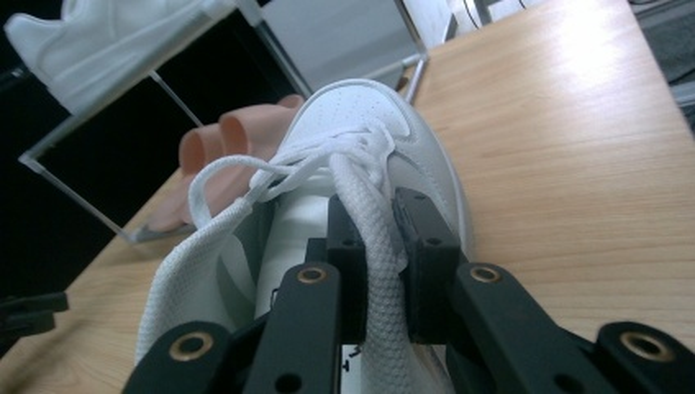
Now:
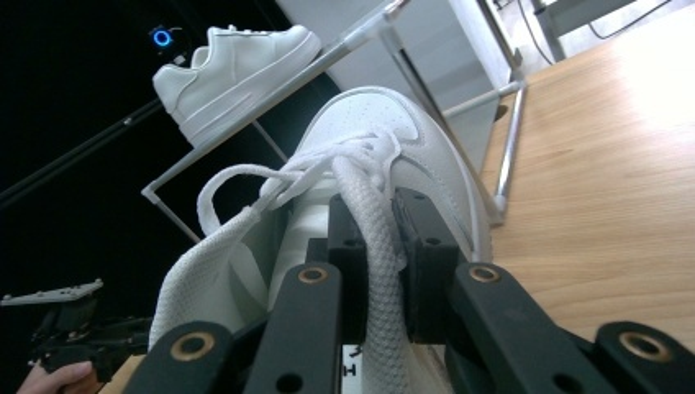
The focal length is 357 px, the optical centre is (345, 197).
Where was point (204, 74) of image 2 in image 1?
[72, 29]
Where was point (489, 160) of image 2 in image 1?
hidden
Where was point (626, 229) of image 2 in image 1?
[474, 205]
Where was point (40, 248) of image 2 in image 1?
out of view
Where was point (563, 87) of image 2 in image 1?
[456, 63]
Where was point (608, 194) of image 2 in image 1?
[468, 172]
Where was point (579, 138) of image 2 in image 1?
[458, 116]
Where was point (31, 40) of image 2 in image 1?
out of view
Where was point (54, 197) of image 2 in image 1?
out of view
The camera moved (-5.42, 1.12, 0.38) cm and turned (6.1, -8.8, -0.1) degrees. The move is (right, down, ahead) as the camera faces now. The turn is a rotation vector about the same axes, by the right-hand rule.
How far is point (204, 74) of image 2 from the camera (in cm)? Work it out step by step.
Match in image 1: (72, 29)
Lens distortion: small
Corrected for the turn = (72, 29) rotated by (-6.1, 8.8, 0.1) degrees = (159, 86)
Shift in x = 159 − 204 = -45 px
Pixels from centre = 159 − 345 = -186 px
Depth = (focal length × move right − pixels from centre × move ahead) ÷ shift = (357 × (-5.42) − (-186) × 0.38) ÷ (-45) = (-1934.94 − (-70.68)) ÷ (-45) = -1864.26 ÷ (-45) = 41.4 cm
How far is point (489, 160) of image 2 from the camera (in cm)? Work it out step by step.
Match in image 1: hidden, so can't triangulate
Depth by eye ≈ 38.4 cm
